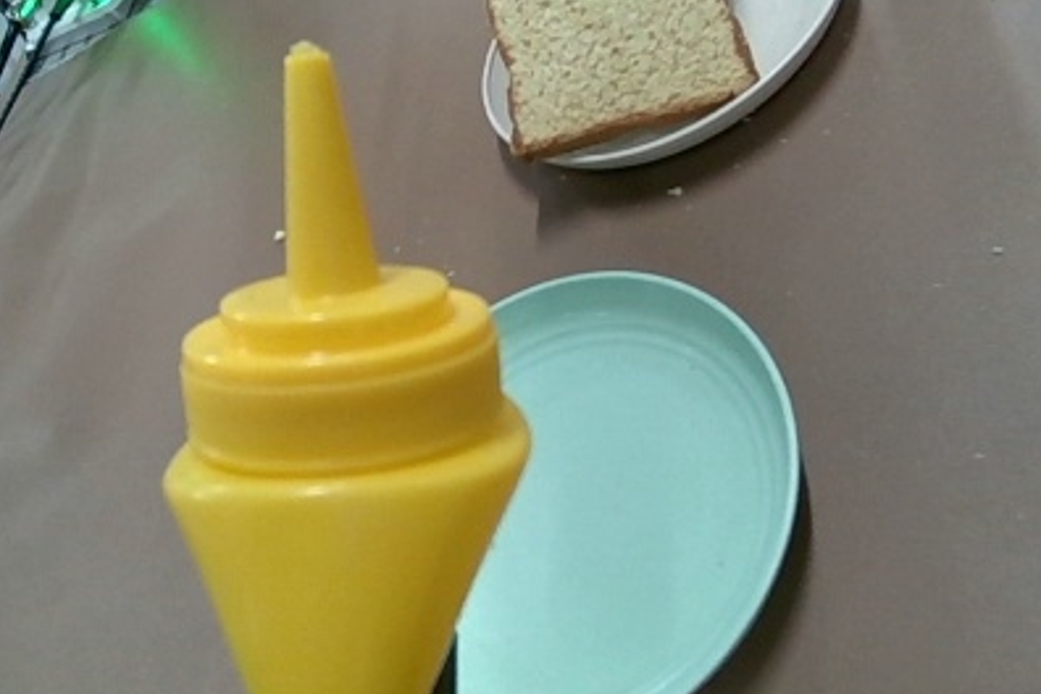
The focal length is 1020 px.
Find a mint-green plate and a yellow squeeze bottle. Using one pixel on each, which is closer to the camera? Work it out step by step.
Mint-green plate: at (632, 563), depth ≈ 37.0 cm
Yellow squeeze bottle: at (340, 482), depth ≈ 10.3 cm
Depths: 10.3 < 37.0
Answer: yellow squeeze bottle
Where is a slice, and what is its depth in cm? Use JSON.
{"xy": [616, 24], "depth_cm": 50.1}
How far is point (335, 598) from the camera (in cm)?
10.4
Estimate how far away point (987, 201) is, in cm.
37.8
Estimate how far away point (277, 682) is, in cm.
10.7
